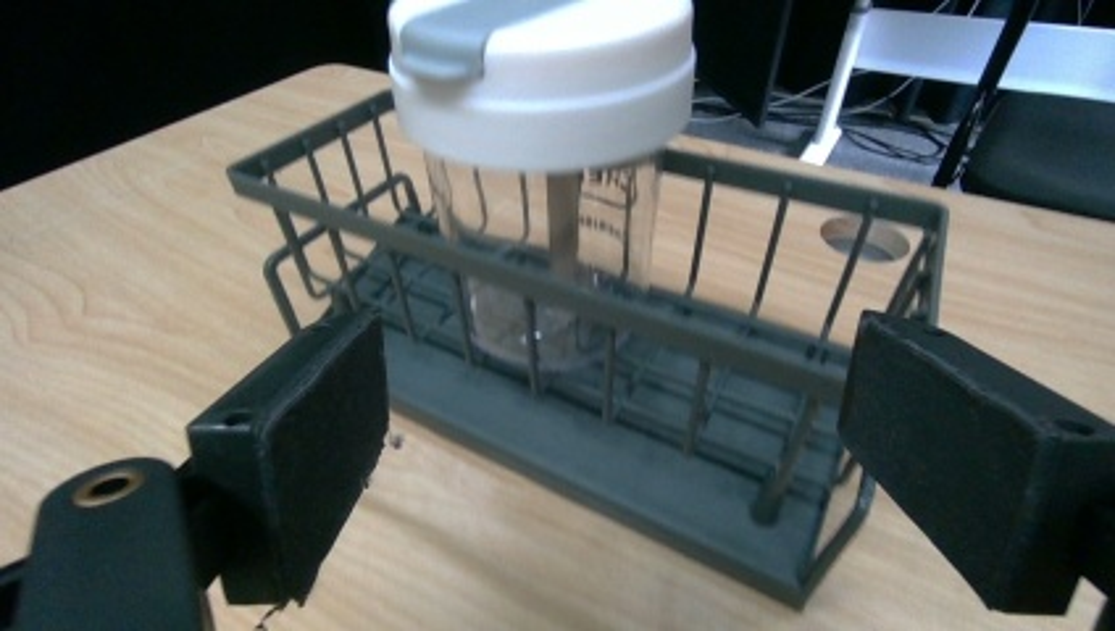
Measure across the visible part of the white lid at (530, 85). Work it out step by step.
Real size ≈ 7.6 cm
Edge pixels: (393, 85), (690, 85)
Apparent size = 690 − 393 = 297 px
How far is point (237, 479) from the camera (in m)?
0.061
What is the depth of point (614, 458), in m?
0.211
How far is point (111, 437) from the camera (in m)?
0.244
